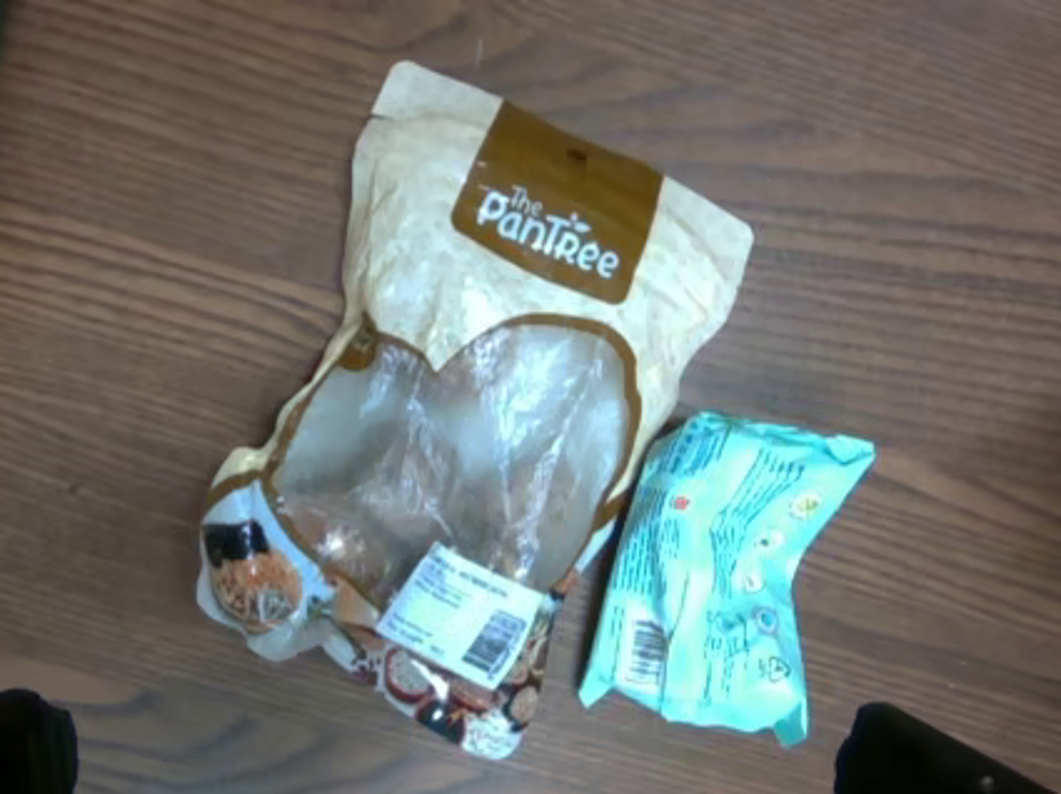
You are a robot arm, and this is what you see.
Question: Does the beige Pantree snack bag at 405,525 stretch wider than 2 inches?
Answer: Yep.

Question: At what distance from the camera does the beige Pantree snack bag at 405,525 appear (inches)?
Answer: About 10.9 inches.

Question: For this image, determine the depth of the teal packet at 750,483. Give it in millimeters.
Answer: Approximately 286 millimeters.

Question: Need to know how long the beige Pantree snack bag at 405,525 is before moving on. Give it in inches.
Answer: 8.4 inches end to end.

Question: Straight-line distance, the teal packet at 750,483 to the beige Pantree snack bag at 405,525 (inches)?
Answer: I'd say 4.8 inches.

